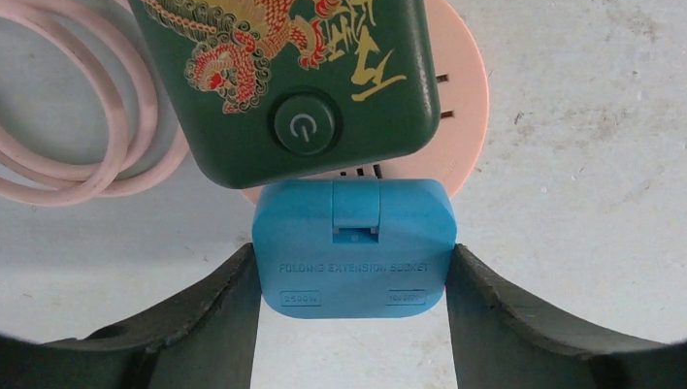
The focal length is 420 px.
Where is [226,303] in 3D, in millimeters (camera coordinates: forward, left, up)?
(99, 27, -26)

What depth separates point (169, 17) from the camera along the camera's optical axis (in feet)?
0.28

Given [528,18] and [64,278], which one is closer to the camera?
[528,18]

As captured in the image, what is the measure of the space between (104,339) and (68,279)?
0.592ft

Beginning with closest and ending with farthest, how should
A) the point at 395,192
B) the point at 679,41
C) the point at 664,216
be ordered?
the point at 395,192
the point at 679,41
the point at 664,216

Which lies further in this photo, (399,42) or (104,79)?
(104,79)

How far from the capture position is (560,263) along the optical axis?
20.3 centimetres

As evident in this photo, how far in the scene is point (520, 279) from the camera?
208 mm

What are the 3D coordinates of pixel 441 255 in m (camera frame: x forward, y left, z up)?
(0.134, -0.032, -0.020)

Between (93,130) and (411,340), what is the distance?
0.19 meters

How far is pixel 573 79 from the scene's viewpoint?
0.17 m

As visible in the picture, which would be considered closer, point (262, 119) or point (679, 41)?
point (262, 119)

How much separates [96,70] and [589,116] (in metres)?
0.20

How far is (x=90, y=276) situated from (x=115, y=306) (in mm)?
21

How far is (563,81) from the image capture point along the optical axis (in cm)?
16.6

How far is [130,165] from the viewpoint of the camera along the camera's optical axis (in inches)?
7.37

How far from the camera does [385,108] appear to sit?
8.7 centimetres

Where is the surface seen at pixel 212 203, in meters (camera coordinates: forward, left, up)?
(0.197, 0.060, -0.004)

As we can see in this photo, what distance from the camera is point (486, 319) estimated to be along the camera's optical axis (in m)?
0.09

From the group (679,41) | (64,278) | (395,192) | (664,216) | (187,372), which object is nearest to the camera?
(187,372)

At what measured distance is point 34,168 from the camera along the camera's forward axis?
7.35 inches

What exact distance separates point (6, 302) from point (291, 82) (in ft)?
0.77
